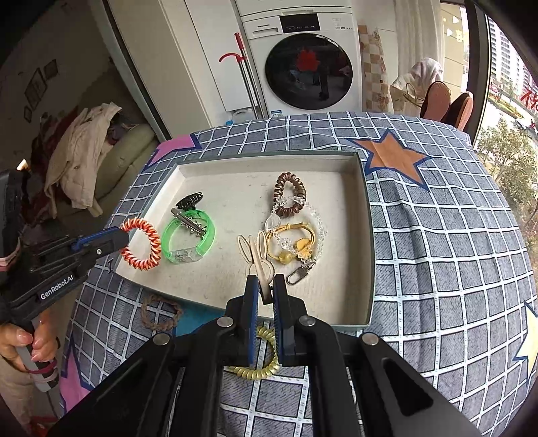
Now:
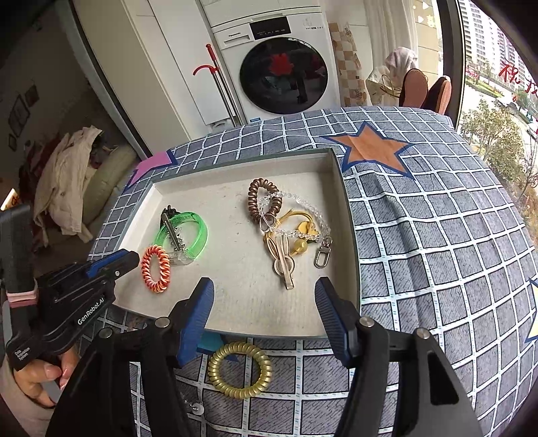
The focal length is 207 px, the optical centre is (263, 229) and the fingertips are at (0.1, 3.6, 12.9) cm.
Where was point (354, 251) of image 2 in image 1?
[371, 251]
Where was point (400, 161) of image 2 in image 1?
[418, 172]
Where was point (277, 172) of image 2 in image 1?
[303, 168]
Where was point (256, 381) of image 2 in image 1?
[269, 363]
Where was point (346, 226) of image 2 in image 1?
[364, 227]
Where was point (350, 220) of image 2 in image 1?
[369, 222]
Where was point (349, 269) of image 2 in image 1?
[363, 267]
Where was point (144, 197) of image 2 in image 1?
[167, 177]
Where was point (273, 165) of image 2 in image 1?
[300, 161]
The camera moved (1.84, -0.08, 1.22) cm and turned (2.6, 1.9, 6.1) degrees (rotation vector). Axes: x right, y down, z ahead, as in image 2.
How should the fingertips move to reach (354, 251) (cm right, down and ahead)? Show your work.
In image 1: (371, 251)
Lens distortion: too large to triangulate
Depth by eye: about 15.3 cm
Right of the camera: about 7.2 cm
Down from the camera: about 1.8 cm
From the fingertips = (right, down, depth) - fingertips = (7.2, 1.8, 15.3) - (0.1, 3.6, 12.9) = (7.1, -1.8, 2.4) cm
Would closing now pinch that exact spot? no
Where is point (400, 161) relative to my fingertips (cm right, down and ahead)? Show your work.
In image 1: (418, 172)
Lens distortion: too large to triangulate
Depth by eye: about 23.7 cm
Right of the camera: about 19.6 cm
Down from the camera: about -9.7 cm
From the fingertips = (right, down, depth) - fingertips = (19.6, -9.7, 23.7) - (0.1, 3.6, 12.9) = (19.5, -13.3, 10.8) cm
Would closing now pinch that exact spot? no
